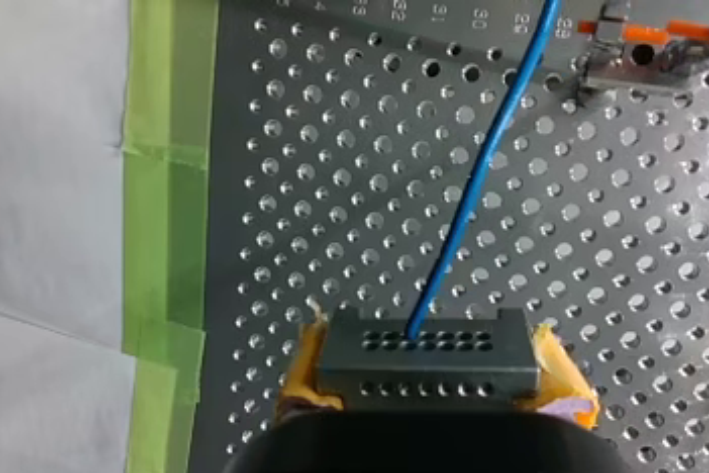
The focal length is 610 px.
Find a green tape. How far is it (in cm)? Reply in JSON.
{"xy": [174, 25], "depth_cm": 31.9}
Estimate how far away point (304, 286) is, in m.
0.34
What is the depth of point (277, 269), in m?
0.34
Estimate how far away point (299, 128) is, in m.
0.32
